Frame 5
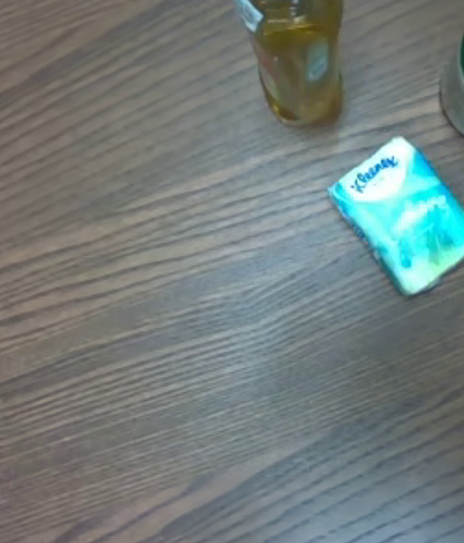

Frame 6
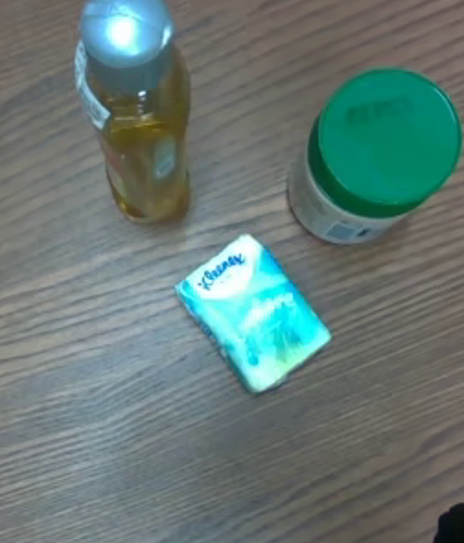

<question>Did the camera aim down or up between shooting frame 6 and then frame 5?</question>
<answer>Down</answer>
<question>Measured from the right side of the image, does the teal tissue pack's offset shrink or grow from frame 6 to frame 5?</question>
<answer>Shrink</answer>
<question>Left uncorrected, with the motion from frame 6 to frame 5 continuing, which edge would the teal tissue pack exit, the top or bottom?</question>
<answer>Top</answer>
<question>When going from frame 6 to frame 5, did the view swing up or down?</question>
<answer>Down</answer>
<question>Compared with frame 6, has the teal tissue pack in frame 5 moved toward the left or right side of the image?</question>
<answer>Right</answer>
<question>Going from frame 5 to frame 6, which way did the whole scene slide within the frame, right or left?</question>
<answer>Left</answer>
